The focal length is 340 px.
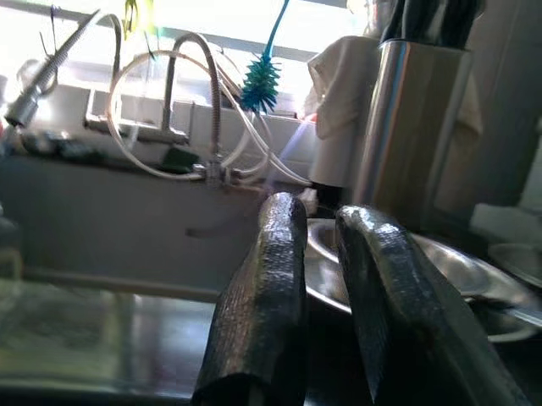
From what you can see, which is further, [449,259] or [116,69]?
[116,69]

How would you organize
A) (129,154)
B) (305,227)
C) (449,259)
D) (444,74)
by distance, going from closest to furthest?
(305,227)
(449,259)
(444,74)
(129,154)

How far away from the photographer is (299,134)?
25.48 inches

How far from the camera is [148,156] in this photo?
0.635m

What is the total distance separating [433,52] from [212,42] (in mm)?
394

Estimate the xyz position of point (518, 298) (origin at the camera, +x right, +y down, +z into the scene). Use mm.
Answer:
(164, 67, 225)

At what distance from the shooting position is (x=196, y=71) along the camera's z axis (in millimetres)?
601

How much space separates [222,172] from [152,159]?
199mm

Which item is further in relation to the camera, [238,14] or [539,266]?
[238,14]

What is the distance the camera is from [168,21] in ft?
2.110

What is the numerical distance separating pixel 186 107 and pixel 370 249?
607 mm

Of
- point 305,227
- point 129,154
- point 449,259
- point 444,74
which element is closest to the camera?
point 305,227

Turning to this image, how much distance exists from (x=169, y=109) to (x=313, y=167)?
276mm

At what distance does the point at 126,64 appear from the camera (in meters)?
0.591

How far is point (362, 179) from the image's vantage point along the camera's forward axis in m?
0.447

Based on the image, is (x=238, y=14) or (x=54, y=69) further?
(x=238, y=14)

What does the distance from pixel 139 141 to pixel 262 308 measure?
2.033 feet

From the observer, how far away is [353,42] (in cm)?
50.6

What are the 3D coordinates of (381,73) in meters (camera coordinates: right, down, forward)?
(0.141, -0.158, 0.434)

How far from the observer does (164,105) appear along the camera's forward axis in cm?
60.8

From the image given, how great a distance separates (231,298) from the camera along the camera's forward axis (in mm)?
61

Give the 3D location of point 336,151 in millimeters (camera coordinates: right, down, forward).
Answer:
(103, -71, 537)

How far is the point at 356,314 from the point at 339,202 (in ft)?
1.508
